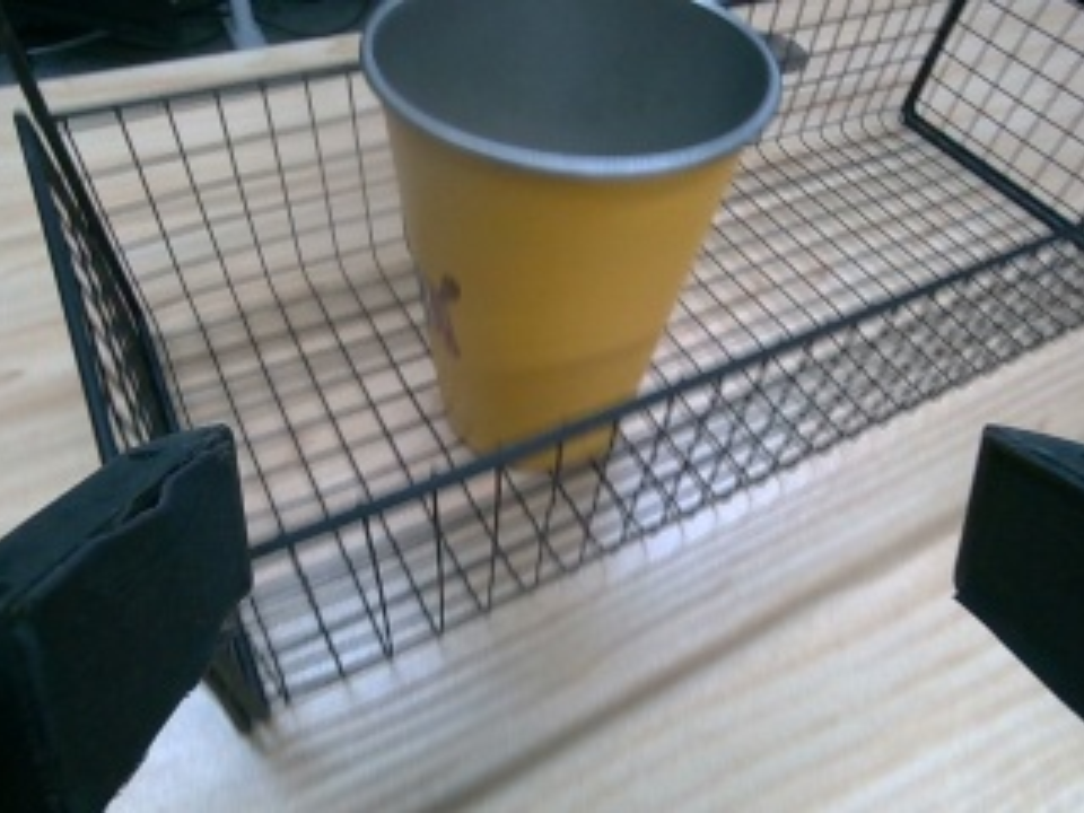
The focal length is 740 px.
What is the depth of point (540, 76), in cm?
19.2
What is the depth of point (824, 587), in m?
0.21
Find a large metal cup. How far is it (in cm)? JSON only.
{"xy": [580, 110], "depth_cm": 19.8}
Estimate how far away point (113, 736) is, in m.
0.06
